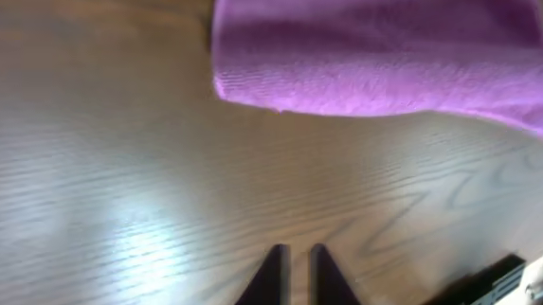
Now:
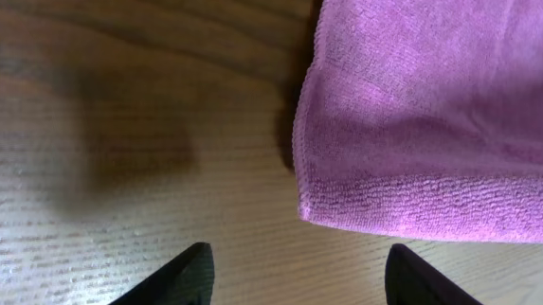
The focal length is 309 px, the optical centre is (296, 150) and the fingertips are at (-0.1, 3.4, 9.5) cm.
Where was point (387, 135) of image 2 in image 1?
[292, 42]
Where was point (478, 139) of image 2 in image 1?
[381, 43]
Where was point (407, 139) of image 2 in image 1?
[310, 44]
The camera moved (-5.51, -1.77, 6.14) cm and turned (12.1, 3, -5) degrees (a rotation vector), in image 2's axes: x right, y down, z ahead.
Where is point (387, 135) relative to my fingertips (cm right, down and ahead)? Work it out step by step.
Same point in image 1: (292, 42)
Lens distortion: small
Without the rotation = (292, 42) rotated by (-12.1, -3, 5) degrees = (283, 110)
Disparity in x = 283 − 387 = -104 px
Pixels from centre = 283 − 296 = -13 px
Depth = (focal length × move right − pixels from centre × move ahead) ÷ disparity = (309 × (-5.51) − (-13) × 6.14) ÷ (-104) = (-1702.59 − (-79.82)) ÷ (-104) = -1622.77 ÷ (-104) = 15.6 cm
Right of the camera = (x − centre x) × depth ÷ focal length = (387 − 296) × 15.6 ÷ 309 = 4.6 cm
Down from the camera = (y − centre y) × depth ÷ focal length = (135 − 150) × 15.6 ÷ 309 = -0.8 cm
Offset = (right, down, depth) − fingertips = (4.6, -0.8, 15.6) − (-0.1, 3.4, 9.5) = (4.7, -4.2, 6.1) cm
If I closed now, would that point be between the fingertips? no
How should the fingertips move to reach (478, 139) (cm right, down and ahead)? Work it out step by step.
Same point in image 1: (381, 43)
Lens distortion: small
Without the rotation = (381, 43) rotated by (-12.1, -3, 5) degrees = (366, 119)
Disparity in x = 366 − 478 = -112 px
Pixels from centre = 366 − 296 = 70 px
Depth = (focal length × move right − pixels from centre × move ahead) ÷ disparity = (309 × (-5.51) − 70 × 6.14) ÷ (-112) = (-1702.59 − 429.8) ÷ (-112) = -2132.39 ÷ (-112) = 19.0 cm
Right of the camera = (x − centre x) × depth ÷ focal length = (478 − 296) × 19.0 ÷ 309 = 11.2 cm
Down from the camera = (y − centre y) × depth ÷ focal length = (139 − 150) × 19.0 ÷ 309 = -0.7 cm
Offset = (right, down, depth) − fingertips = (11.2, -0.7, 19.0) − (-0.1, 3.4, 9.5) = (11.3, -4.1, 9.5) cm
If I closed now, would that point be between the fingertips? no
